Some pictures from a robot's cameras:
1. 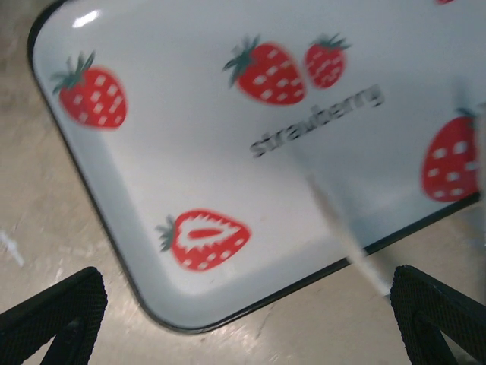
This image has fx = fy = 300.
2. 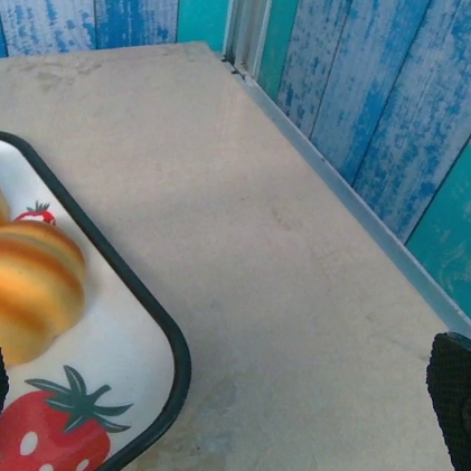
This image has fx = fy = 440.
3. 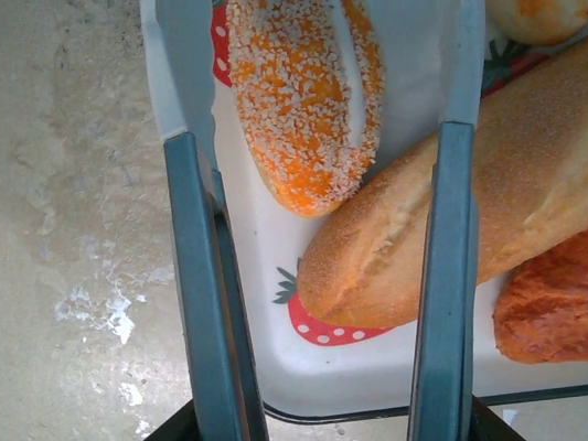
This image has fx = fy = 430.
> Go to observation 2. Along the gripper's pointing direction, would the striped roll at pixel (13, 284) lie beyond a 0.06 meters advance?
Yes.
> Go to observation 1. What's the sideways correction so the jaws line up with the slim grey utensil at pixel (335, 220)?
My estimate is 0.068 meters to the right.
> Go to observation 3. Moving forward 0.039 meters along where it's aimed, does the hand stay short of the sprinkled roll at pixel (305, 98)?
Yes.
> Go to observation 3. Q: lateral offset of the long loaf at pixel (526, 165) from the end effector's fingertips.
Approximately 0.073 meters to the right.
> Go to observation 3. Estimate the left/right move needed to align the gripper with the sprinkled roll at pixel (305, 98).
Maybe 0.011 meters to the left.
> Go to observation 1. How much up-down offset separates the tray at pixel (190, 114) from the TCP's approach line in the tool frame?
Just 0.012 meters up.
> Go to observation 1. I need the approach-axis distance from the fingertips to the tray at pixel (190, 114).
Approx. 0.155 meters.
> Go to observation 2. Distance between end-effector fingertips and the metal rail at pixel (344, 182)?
It's 0.374 meters.
